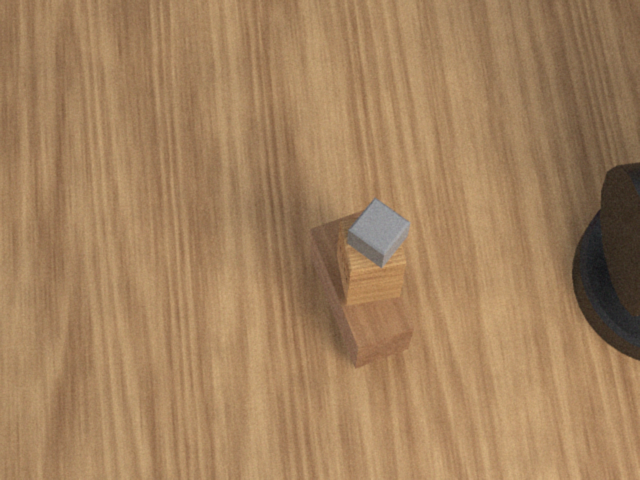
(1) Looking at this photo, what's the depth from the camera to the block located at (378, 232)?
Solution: 725 mm
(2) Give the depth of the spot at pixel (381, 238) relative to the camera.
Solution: 724 mm
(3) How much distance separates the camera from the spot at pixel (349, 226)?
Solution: 756 mm
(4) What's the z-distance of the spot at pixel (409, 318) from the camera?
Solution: 812 mm
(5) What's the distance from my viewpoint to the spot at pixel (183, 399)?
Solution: 853 mm
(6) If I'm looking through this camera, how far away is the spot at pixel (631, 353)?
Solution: 853 mm
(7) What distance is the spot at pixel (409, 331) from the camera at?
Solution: 816 mm
